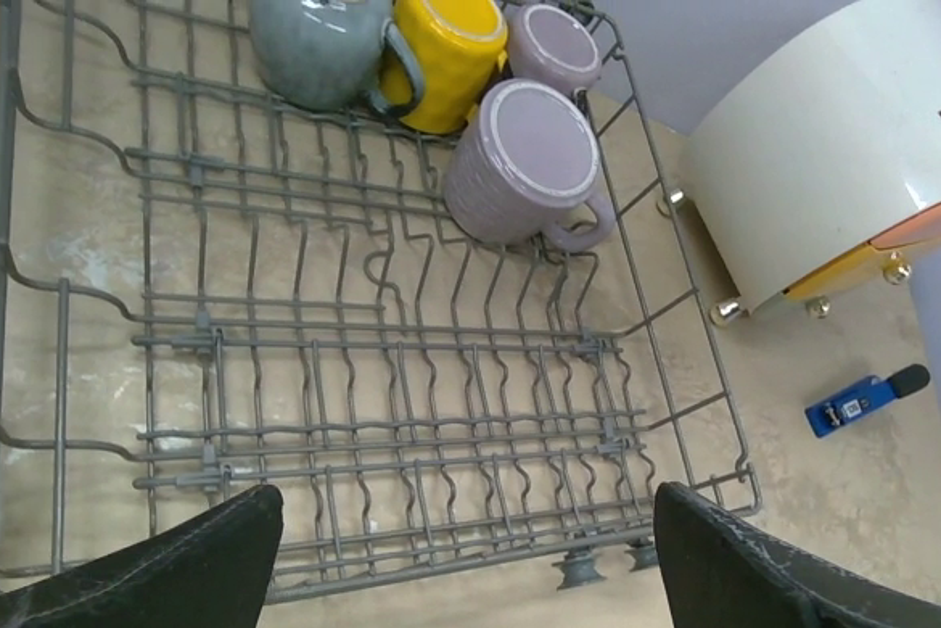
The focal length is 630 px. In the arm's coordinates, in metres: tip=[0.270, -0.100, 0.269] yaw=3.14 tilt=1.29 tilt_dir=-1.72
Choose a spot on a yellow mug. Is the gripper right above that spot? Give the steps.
Yellow mug: pixel (456, 39)
Going straight down, the gripper lands at: (295, 593)
Offset right in the picture ≈ 0.049 m
Offset up in the picture ≈ 0.368 m
Picture right, in the arm's axes = (cos(yaw), sin(yaw)) = (cos(3.14), sin(3.14)) = (-1.000, 0.002)
Picture up, in the arm's axes = (-sin(yaw), cos(yaw)) = (-0.002, -1.000)
Move = offset right * picture right + offset up * picture up = 0.049 * (-1.000, 0.002) + 0.368 * (-0.002, -1.000) = (-0.050, -0.368) m
New position = tip + move = (0.270, -0.100) + (-0.050, -0.368) = (0.220, -0.468) m
Length of the move = sqrt((-0.050)^2 + (-0.368)^2) = 0.371 m
Lined up (within 0.02 m)? 0.371 >= 0.02, so no
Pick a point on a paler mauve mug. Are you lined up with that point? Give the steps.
Paler mauve mug: pixel (523, 165)
Going straight down, the gripper lands at: (295, 593)
Offset right in the picture ≈ 0.105 m
Offset up in the picture ≈ 0.281 m
Picture right, in the arm's axes = (cos(yaw), sin(yaw)) = (cos(3.14), sin(3.14)) = (-1.000, 0.002)
Picture up, in the arm's axes = (-sin(yaw), cos(yaw)) = (-0.002, -1.000)
Move = offset right * picture right + offset up * picture up = 0.105 * (-1.000, 0.002) + 0.281 * (-0.002, -1.000) = (-0.106, -0.281) m
New position = tip + move = (0.270, -0.100) + (-0.106, -0.281) = (0.164, -0.381) m
Length of the move = sqrt((-0.106)^2 + (-0.281)^2) = 0.300 m
Lined up (within 0.02 m)? 0.300 >= 0.02, so no
